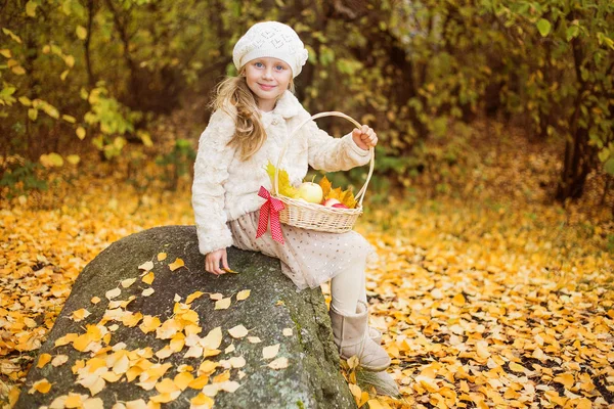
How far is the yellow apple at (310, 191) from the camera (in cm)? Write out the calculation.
Edges: (298, 193), (323, 193)
Real size ≈ 11.4 cm
Apparent size = 323 - 298 = 25 px
Focal length ≈ 540 px
Depth = focal length * real size / apparent size = 540 * 11.4 / 25 = 246.2 cm
